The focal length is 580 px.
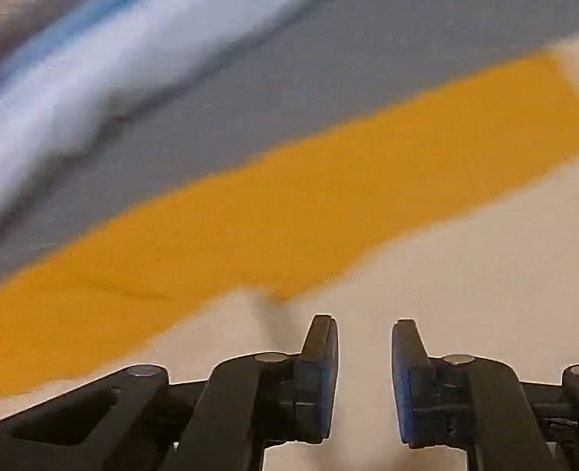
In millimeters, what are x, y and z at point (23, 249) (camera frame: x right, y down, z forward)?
(-207, 13, 418)

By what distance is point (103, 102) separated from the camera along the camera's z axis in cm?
46.6

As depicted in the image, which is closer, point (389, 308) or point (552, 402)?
point (552, 402)

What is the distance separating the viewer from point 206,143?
0.416 meters

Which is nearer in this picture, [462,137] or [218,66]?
[462,137]

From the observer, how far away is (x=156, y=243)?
1.138 ft

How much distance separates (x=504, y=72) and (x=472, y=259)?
6.15 inches

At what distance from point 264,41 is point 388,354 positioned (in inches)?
13.44

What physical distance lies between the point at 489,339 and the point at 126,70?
0.392 m

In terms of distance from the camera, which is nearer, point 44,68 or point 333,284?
point 333,284

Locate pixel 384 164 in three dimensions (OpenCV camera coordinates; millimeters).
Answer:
(53, -40, 321)

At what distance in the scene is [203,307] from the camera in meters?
0.296

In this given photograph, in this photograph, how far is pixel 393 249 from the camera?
0.279 m

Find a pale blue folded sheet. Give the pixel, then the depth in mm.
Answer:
(183, 16), 530 mm

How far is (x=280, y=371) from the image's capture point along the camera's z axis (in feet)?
0.327

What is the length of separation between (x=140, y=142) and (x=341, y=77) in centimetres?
16.8

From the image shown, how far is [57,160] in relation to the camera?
453 mm

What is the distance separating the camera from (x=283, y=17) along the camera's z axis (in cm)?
50.2
